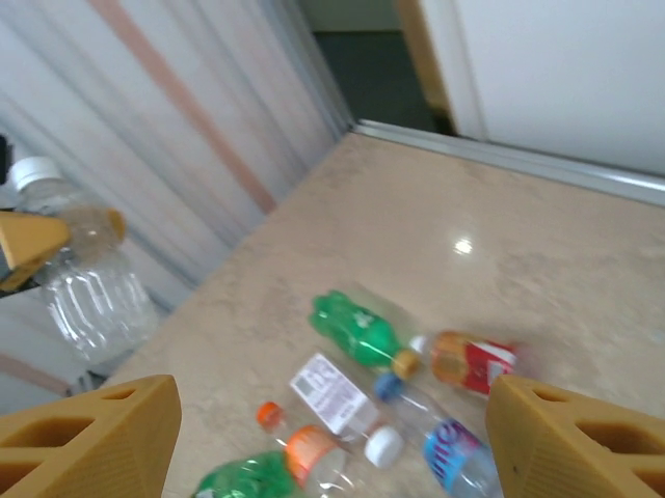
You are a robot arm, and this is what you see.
Reading the photo row by row from the bottom, which of the white cap at <384, 445> or the green bottle at <358, 331> would you reach first?
[a] the green bottle
[b] the white cap
b
Were the white cap at <384, 445> moved across to the gripper's other side, would it appear left of the gripper in the image?
[a] yes
[b] no
a
